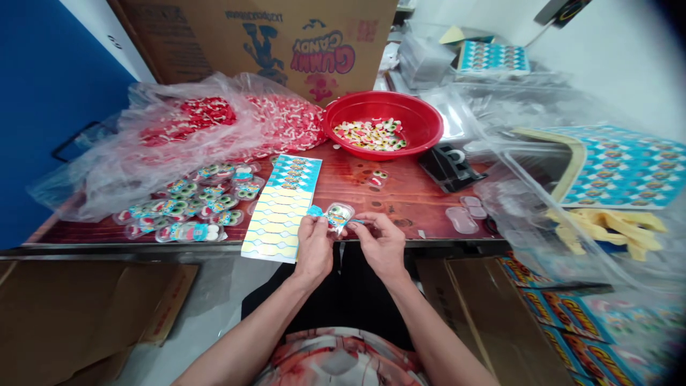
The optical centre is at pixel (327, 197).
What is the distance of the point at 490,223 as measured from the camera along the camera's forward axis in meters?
0.393

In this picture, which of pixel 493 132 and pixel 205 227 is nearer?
pixel 205 227

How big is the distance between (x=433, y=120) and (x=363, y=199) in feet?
1.091

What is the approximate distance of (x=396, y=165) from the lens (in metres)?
0.477

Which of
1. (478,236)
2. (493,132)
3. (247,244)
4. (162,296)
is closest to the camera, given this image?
(247,244)

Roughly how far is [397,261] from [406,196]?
248 mm

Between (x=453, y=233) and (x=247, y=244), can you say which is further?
(x=453, y=233)

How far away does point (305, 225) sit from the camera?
11.09 inches

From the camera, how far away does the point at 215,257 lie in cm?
84.9

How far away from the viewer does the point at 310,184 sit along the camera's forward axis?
1.343ft

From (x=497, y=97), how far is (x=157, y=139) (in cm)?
96.9

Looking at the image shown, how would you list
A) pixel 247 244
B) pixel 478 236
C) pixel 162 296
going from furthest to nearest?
1. pixel 162 296
2. pixel 478 236
3. pixel 247 244

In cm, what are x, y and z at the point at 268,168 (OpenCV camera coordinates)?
(-16.0, -10.4, 45.5)

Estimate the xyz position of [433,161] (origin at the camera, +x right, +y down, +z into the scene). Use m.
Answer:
(0.270, -0.121, 0.429)

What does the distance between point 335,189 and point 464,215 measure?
314 mm

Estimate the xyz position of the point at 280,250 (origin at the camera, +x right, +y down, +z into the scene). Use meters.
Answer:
(-0.089, 0.132, 0.315)

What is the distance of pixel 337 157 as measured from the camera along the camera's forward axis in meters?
0.488

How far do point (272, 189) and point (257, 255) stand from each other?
0.603 feet

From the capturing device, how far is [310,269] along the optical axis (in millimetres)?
227

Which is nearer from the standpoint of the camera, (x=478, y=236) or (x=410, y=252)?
(x=478, y=236)

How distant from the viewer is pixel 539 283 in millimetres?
360

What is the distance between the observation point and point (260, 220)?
1.138 feet

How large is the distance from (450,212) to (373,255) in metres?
0.282
